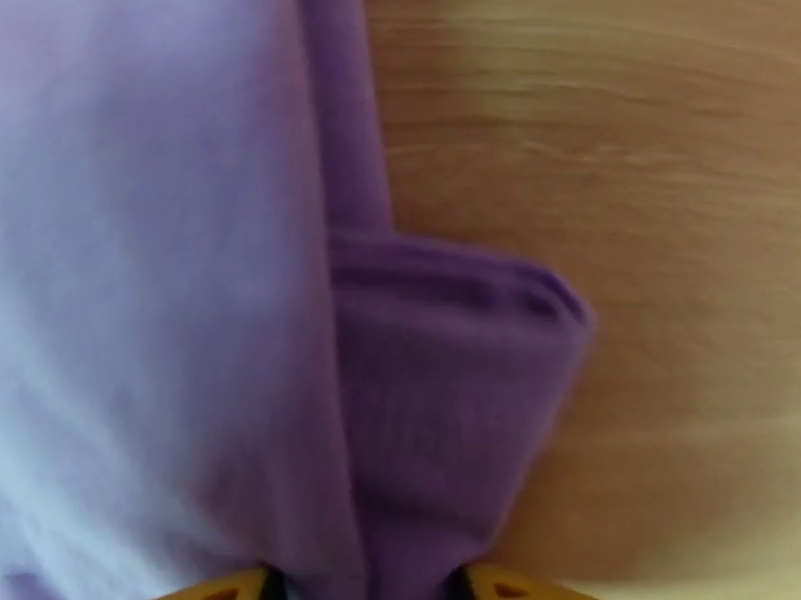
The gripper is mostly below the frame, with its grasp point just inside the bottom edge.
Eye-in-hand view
Horizontal and vertical move so the jaws point at the shirt @ <445, 404>? No need to be exact.

Correction is 9 mm to the right and 41 mm up.

